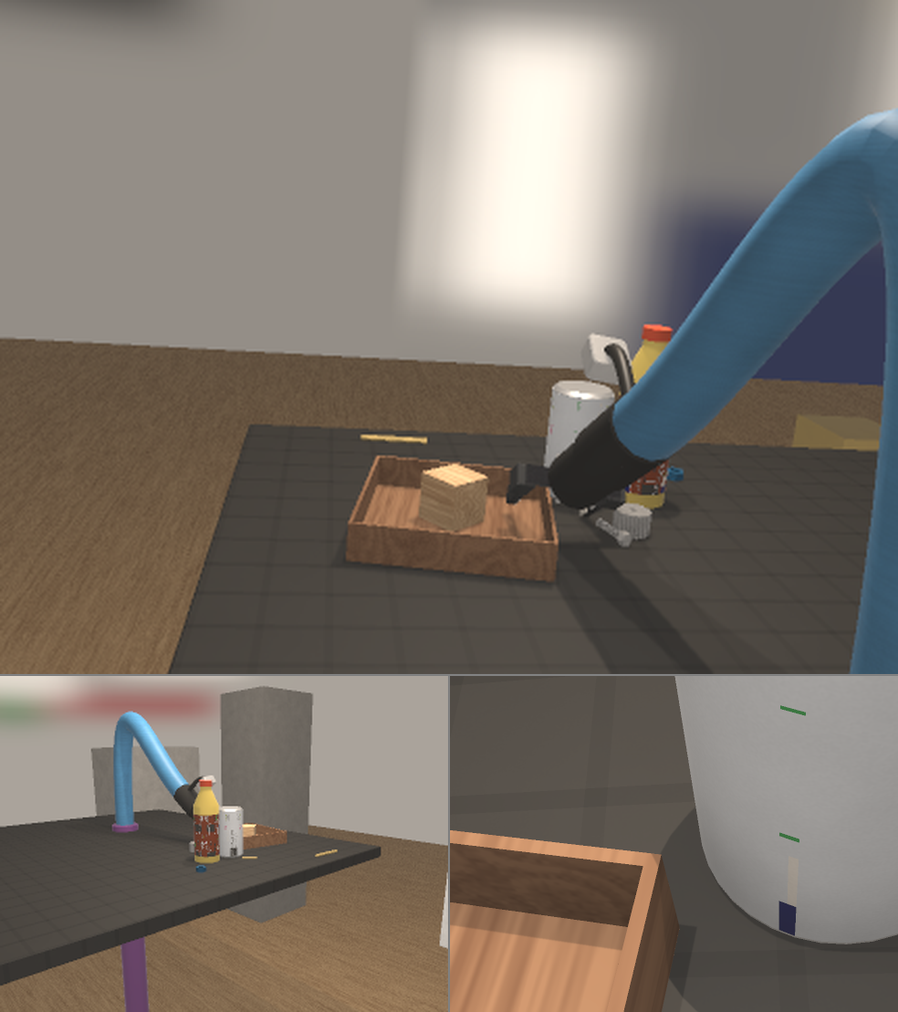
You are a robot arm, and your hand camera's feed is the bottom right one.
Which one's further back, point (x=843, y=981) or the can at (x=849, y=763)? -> Point (x=843, y=981).
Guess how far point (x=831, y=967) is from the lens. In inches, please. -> 6.8 inches.
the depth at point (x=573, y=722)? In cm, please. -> 22.1 centimetres.
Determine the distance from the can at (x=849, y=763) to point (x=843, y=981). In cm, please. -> 7.1 centimetres.
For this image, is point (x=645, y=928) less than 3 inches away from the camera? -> No.
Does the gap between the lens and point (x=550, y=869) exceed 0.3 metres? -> No.
